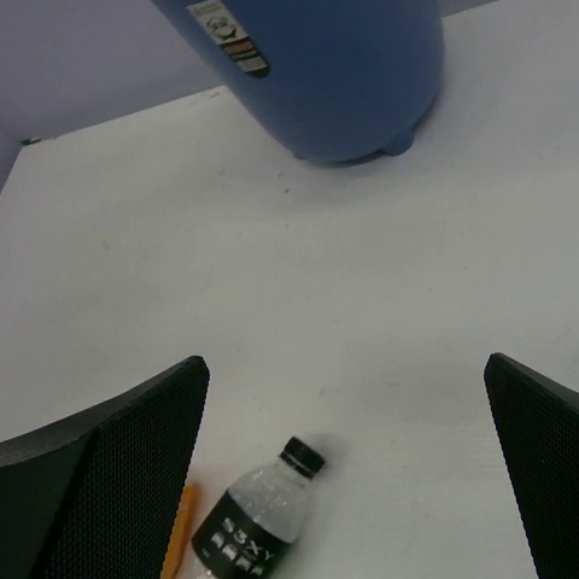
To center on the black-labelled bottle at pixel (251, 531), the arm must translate left.
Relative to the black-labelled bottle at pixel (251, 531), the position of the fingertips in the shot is higher.
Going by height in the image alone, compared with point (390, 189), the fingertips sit lower.
